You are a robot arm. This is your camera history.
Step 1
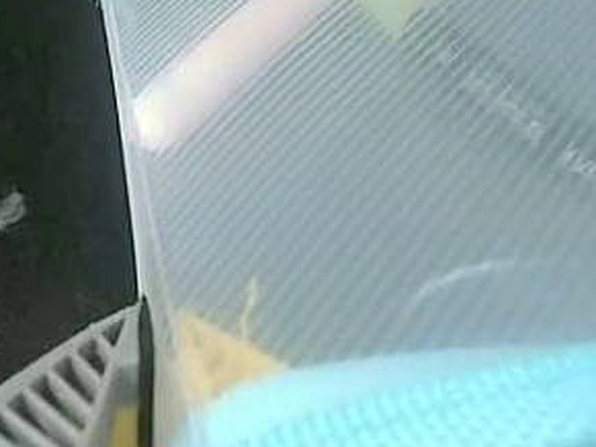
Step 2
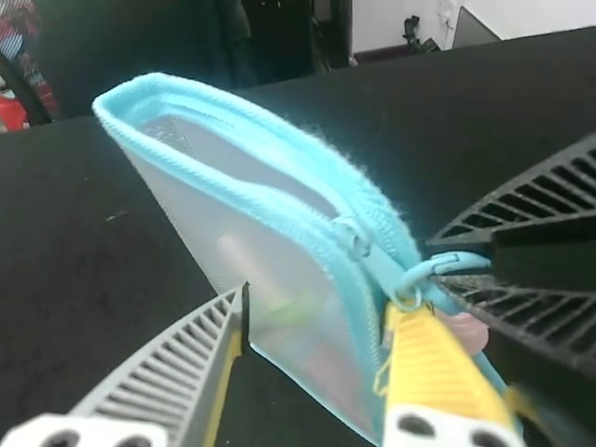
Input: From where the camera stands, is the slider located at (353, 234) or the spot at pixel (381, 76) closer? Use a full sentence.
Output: Comparing the slider located at (353, 234) with the spot at pixel (381, 76), the nearer to the camera is the slider located at (353, 234).
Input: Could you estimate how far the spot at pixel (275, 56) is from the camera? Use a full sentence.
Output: From the viewpoint of this photo, the spot at pixel (275, 56) is 851 millimeters away.
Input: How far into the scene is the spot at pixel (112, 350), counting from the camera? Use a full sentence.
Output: Relative to the camera, the spot at pixel (112, 350) sits at a depth of 338 millimeters.
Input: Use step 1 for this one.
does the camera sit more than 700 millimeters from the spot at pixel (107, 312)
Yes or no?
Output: No
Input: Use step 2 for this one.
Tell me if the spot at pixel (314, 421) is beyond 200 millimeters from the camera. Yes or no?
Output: Yes
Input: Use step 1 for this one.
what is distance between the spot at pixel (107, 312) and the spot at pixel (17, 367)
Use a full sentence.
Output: The distance separating the spot at pixel (107, 312) and the spot at pixel (17, 367) is roughly 32 millimeters.
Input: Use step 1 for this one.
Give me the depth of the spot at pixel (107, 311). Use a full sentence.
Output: In camera coordinates, the spot at pixel (107, 311) has a depth of 275 millimeters.
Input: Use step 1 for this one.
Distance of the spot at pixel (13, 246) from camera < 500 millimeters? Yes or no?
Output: Yes
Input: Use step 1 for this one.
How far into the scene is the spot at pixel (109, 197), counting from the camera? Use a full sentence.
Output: The spot at pixel (109, 197) lies at roughly 270 millimeters from the camera.
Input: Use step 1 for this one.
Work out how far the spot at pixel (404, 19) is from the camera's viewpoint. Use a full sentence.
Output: The distance from the camera to the spot at pixel (404, 19) is 222 millimeters.
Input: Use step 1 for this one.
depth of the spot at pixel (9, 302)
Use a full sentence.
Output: Measured from the camera, the spot at pixel (9, 302) is 274 millimeters away.
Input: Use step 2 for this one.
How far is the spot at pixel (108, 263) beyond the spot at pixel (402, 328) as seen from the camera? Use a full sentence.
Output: Along the viewing axis, the spot at pixel (108, 263) lies beyond the spot at pixel (402, 328) by 285 millimeters.
